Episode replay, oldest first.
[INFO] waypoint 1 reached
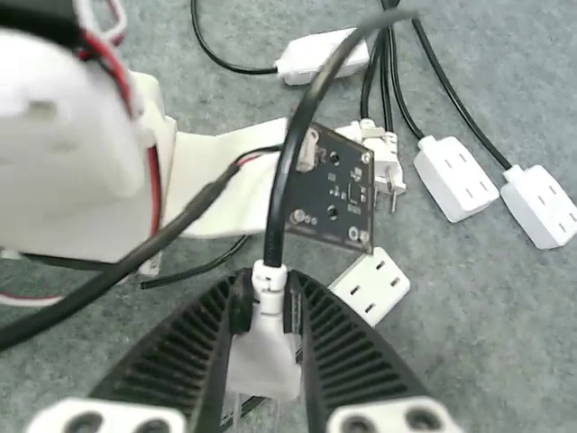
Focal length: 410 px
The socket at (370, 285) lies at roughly 0.23 meters from the camera.
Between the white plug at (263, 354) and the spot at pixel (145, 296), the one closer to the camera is the white plug at (263, 354).
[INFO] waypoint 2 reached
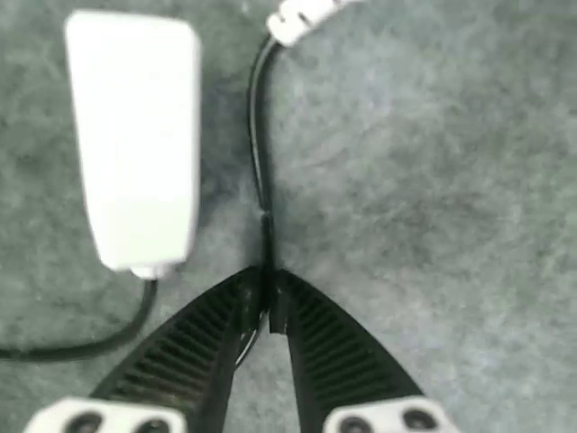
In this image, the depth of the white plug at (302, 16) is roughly 0.09 meters.
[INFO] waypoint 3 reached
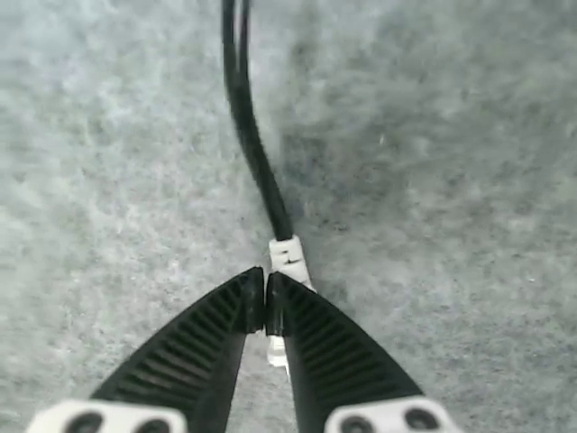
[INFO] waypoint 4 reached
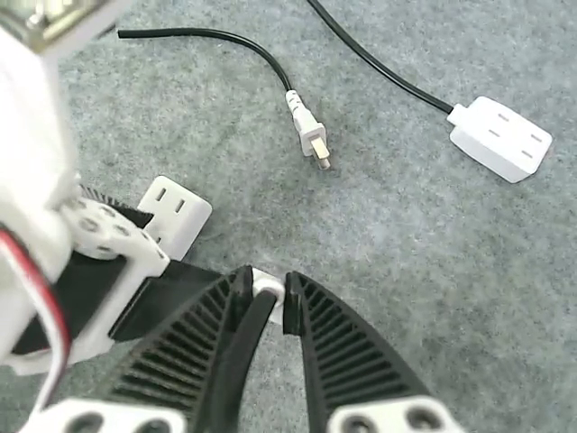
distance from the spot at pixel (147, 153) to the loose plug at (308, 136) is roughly 0.09 meters
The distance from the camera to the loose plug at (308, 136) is 0.22 meters.
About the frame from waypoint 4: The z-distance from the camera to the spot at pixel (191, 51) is 0.25 meters.
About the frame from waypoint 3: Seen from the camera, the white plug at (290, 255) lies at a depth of 0.12 meters.
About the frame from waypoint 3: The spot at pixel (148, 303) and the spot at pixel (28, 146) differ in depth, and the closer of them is the spot at pixel (28, 146).
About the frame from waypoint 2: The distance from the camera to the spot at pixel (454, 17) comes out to 0.09 meters.
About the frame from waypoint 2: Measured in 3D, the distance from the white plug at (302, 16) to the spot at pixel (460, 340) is 0.10 meters.
